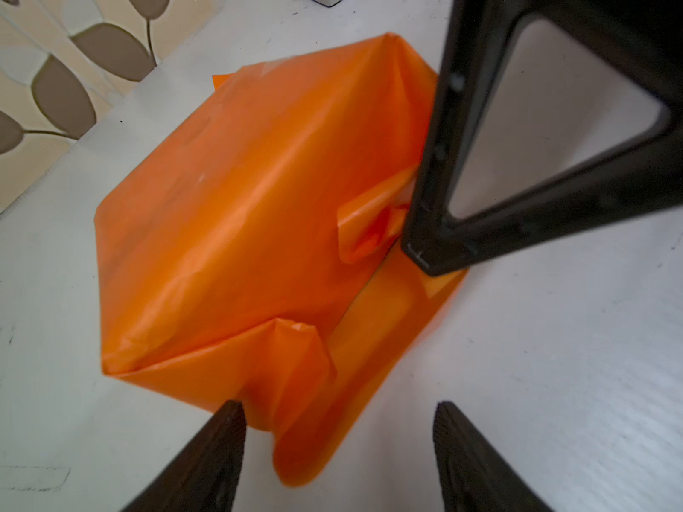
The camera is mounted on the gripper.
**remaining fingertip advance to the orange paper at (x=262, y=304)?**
21 millimeters

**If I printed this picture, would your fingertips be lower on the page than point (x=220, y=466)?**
no

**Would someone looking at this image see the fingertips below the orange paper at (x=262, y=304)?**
yes

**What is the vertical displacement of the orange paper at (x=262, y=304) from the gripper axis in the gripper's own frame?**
up by 27 millimeters

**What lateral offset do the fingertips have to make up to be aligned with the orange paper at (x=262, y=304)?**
left by 27 millimeters

